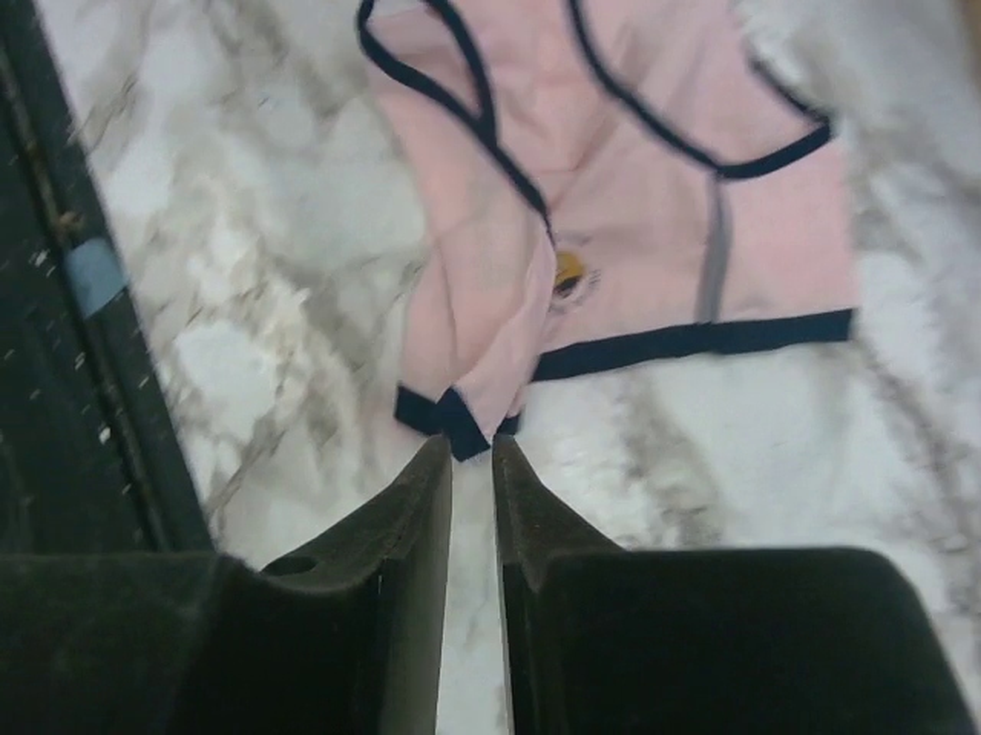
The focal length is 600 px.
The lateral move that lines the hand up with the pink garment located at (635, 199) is 7.4 centimetres right.
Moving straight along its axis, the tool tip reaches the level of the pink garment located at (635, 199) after 16.5 centimetres.
